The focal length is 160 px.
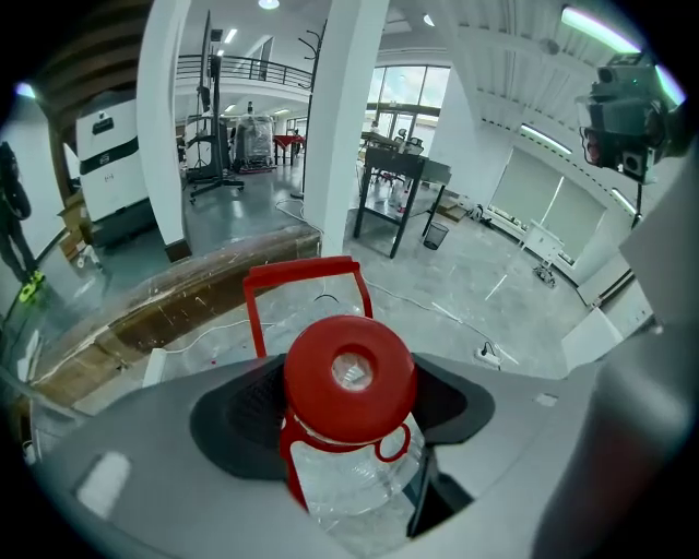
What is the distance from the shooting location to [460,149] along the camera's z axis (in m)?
3.757

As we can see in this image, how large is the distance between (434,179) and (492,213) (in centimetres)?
466.0

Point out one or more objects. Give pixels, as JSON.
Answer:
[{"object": "cap", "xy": [350, 378]}]

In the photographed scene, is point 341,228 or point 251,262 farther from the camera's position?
point 341,228

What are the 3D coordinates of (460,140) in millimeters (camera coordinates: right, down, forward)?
(3388, -4171, 3615)

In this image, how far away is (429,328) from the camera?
97.0cm

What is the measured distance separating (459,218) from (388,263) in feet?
10.190

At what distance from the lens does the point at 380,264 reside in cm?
140.4

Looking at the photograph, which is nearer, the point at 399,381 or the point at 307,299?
the point at 399,381

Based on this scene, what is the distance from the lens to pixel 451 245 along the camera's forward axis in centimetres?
211.7

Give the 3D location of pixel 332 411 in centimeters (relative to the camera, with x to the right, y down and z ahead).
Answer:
(-0.7, 5.8, 5.9)

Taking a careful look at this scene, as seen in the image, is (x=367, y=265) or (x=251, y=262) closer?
(x=251, y=262)

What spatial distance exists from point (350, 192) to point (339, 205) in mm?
116

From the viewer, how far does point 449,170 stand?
1.423 meters

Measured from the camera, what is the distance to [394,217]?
4.461 feet

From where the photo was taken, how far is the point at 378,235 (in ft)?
6.073

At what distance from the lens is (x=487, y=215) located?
13.308 ft

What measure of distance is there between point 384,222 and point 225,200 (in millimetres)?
1899
